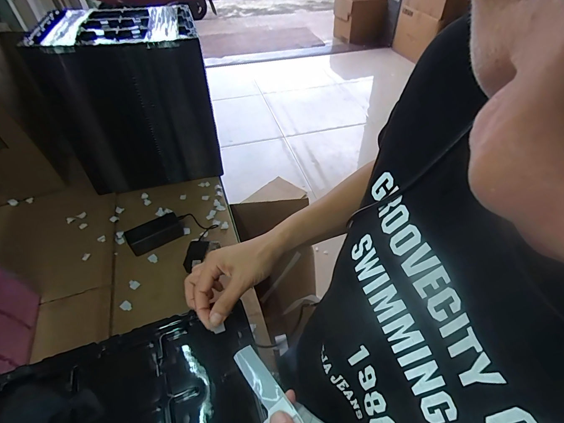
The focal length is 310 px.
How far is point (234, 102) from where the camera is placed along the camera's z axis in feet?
8.375

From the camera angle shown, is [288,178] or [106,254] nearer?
[106,254]

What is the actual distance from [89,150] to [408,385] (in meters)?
0.888

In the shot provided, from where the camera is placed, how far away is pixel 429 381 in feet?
0.658

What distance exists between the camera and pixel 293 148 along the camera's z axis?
2231 mm

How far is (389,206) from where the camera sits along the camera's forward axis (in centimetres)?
24.8

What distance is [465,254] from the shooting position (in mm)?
197

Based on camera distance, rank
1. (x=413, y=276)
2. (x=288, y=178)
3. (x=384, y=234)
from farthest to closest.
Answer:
(x=288, y=178), (x=384, y=234), (x=413, y=276)

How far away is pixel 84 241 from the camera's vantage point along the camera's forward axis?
79.6 cm

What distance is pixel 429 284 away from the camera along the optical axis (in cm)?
21.2

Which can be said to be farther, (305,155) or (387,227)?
(305,155)

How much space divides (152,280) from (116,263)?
0.340 feet

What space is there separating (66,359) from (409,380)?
418mm

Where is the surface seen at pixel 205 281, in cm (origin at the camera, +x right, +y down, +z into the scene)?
(-9.4, 8.7, 38.6)

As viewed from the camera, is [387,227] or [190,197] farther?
[190,197]

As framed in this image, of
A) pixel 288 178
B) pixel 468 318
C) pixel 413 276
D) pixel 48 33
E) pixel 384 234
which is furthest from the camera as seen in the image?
pixel 288 178

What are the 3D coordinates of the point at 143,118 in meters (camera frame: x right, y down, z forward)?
(-0.352, -0.237, 0.809)

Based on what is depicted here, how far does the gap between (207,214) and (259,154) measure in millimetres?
1356

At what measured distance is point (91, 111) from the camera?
2.481 feet

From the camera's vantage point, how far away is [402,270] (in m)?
0.225

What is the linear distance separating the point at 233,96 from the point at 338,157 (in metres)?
1.062

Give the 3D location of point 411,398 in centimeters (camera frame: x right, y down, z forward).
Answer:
(8.9, 12.9, 20.6)

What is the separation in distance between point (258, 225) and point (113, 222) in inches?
15.90
